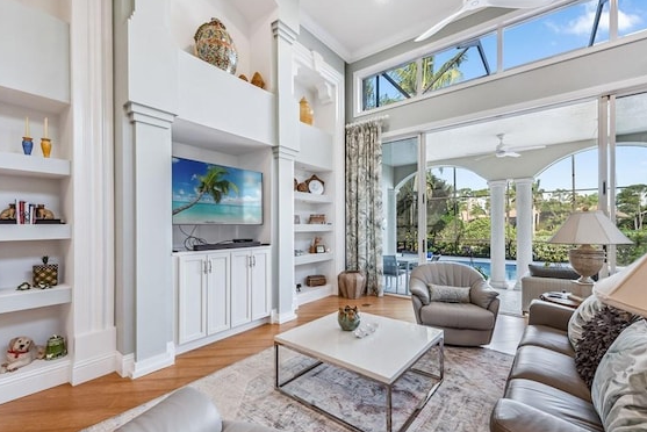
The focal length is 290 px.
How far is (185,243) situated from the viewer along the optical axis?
135 inches

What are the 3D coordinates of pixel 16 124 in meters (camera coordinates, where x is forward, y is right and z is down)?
(2.32, -2.47, -0.73)

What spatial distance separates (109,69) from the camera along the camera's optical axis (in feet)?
8.19

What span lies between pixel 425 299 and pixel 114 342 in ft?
9.53

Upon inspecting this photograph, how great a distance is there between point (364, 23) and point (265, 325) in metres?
4.70

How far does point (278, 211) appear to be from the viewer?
3740mm

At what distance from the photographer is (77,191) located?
2.29 metres

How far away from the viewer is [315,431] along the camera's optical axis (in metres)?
1.72

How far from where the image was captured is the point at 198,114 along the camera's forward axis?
9.60 ft

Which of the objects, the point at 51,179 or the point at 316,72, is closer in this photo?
the point at 51,179

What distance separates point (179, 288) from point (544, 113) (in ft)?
18.3

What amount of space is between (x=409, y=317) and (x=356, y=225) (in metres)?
1.83

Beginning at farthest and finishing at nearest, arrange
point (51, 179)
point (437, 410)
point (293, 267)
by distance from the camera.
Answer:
1. point (293, 267)
2. point (51, 179)
3. point (437, 410)

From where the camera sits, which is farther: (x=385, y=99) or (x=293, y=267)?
(x=385, y=99)

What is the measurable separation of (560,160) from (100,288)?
25.2 ft

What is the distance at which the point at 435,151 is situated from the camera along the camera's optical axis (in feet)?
20.0

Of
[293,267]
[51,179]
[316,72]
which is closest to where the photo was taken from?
[51,179]

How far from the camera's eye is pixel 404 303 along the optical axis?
4.53 meters

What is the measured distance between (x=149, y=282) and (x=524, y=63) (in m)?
5.02

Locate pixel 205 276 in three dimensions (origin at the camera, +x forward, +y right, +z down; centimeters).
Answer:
(294, -122, 63)

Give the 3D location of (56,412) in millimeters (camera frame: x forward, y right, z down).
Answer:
(1862, -1790, 1322)

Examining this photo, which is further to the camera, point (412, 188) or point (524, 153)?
point (524, 153)

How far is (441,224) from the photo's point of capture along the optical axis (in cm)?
548
